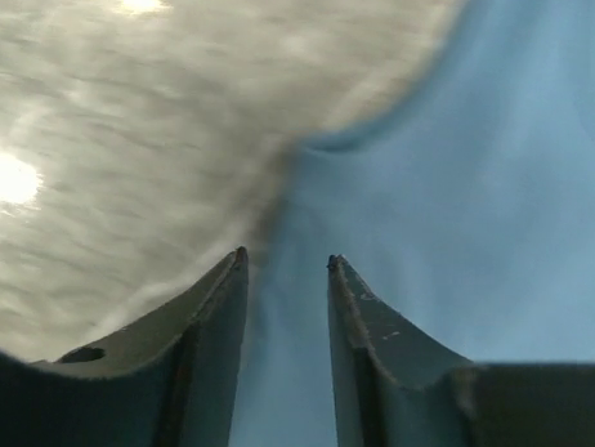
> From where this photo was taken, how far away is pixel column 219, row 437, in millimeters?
Somewhere near 104 millimeters.
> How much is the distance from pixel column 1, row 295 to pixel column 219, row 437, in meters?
About 0.117 meters apart.
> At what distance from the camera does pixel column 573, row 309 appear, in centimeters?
27.4 centimeters from the camera.
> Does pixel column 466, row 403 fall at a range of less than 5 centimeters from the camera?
yep
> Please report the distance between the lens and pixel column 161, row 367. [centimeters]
Estimated at 7.0 centimeters.
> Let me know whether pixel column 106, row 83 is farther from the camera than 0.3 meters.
nope
